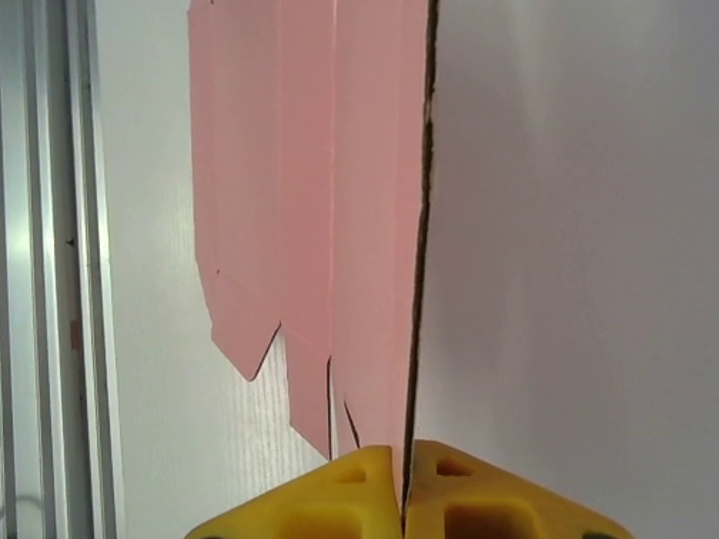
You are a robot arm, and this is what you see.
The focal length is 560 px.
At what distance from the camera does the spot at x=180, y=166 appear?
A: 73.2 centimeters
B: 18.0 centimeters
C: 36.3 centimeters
C
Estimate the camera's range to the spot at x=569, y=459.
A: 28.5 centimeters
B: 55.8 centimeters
A
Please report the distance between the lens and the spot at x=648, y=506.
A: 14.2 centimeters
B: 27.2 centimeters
B
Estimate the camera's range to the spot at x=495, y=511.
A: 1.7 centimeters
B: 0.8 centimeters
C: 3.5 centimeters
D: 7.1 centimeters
D
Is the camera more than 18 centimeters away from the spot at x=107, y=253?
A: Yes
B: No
A
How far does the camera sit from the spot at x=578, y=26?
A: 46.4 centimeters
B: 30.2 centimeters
B
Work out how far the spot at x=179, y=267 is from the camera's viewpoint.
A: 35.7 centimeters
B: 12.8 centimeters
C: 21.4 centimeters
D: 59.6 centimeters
A
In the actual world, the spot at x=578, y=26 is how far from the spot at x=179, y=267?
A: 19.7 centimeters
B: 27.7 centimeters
B
